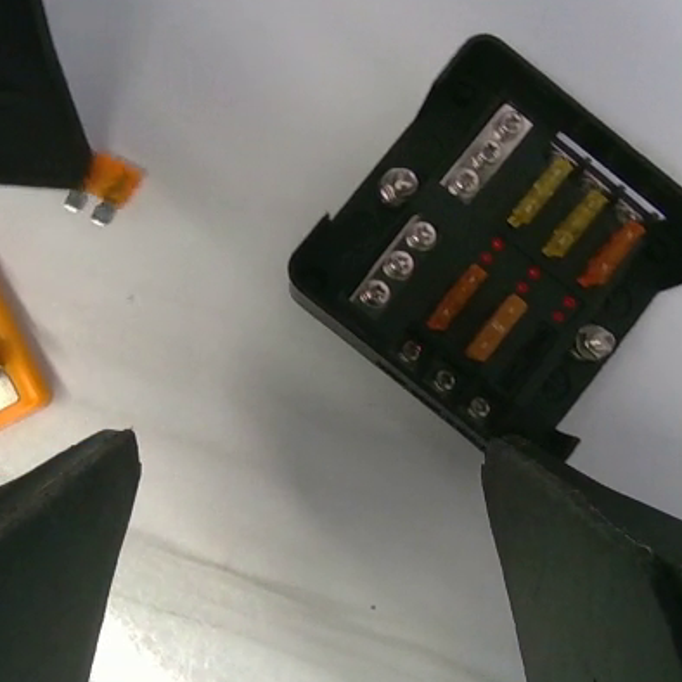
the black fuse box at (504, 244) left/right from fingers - 5.4 centimetres to the right
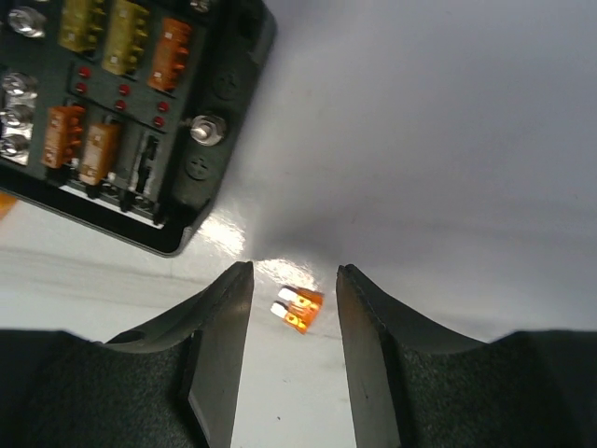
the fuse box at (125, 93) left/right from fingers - 4.8 centimetres to the left
